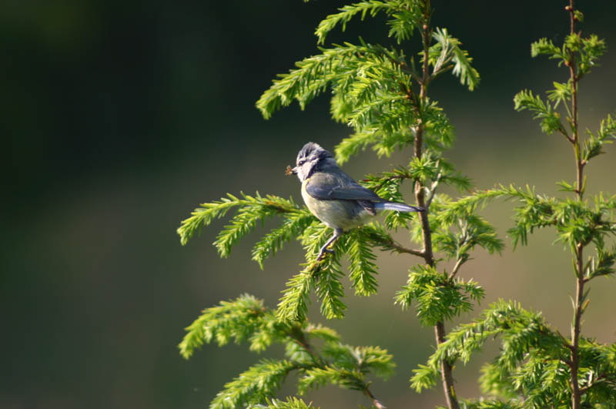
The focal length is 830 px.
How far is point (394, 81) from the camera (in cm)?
61.9
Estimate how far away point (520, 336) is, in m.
0.565
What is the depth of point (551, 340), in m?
0.570
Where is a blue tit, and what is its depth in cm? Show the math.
Position in the image: (336, 194)
Edge pixels: (296, 163), (369, 219)
Span in pixels = sqrt((369 - 296)^2 + (219 - 163)^2) = 92 px
Physical span: about 7.5 cm
Distance = focal length * physical span / span in pixels = 830 * 7.5 / 92 = 67.7 cm
